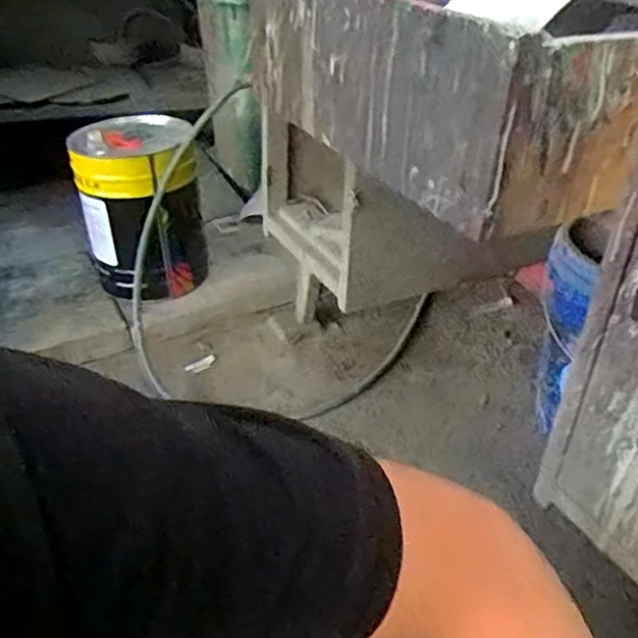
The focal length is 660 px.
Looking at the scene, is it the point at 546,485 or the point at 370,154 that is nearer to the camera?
the point at 370,154

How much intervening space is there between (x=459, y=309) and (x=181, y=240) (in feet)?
2.19

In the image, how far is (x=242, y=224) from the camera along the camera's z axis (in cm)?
182.0

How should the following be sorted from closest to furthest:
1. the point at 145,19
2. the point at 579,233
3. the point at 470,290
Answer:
the point at 579,233, the point at 470,290, the point at 145,19

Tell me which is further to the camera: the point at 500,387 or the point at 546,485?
the point at 500,387

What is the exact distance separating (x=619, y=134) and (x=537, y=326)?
93.6 cm

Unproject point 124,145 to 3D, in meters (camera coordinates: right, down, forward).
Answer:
(-0.405, -0.362, 1.383)

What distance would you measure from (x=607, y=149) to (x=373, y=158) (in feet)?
0.76

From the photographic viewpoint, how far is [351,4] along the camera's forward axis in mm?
676

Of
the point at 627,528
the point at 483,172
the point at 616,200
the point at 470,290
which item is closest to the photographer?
the point at 483,172

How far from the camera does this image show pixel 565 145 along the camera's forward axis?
573 millimetres

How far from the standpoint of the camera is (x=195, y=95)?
84.84 inches

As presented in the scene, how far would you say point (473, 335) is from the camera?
1512mm

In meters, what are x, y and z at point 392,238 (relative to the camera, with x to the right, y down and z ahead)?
(0.131, -0.142, 1.177)

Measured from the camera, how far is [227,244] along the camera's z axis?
5.611 ft

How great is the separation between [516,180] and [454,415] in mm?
813

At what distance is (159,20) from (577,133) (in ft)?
6.72

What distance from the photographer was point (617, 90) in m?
0.58

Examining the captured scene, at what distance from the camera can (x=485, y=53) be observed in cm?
53.2

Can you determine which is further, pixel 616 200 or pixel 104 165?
pixel 104 165

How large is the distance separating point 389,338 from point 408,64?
0.89m

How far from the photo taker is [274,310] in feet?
5.04

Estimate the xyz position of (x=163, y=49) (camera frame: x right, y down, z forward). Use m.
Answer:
(-0.563, -0.976, 2.402)
